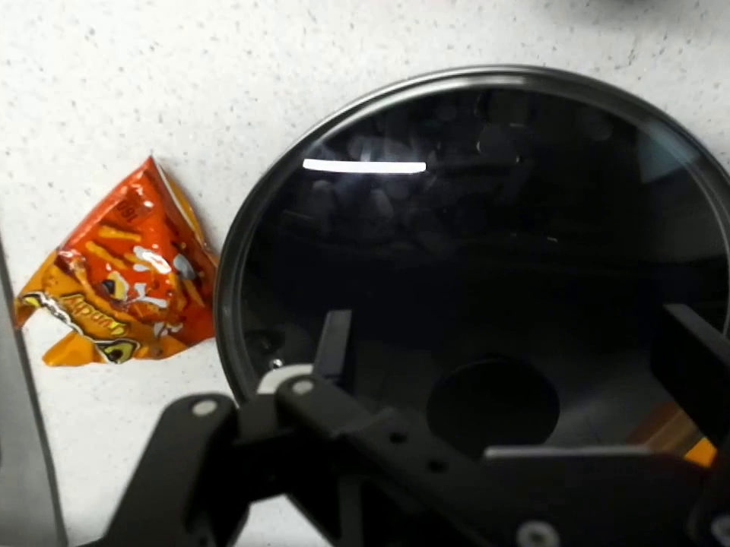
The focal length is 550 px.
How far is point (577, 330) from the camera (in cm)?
32.2
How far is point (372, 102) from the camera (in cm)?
25.2
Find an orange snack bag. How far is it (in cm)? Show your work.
Pixel: (137, 281)
Edges: (45, 364), (201, 229)
Apparent span = sqrt((201 - 45)^2 + (364 - 229)^2) = 206 px
Actual span ≈ 11.3 cm
Depth = focal length * actual span / apparent span = 550 * 11.3 / 206 = 30.2 cm
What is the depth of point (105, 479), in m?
0.44
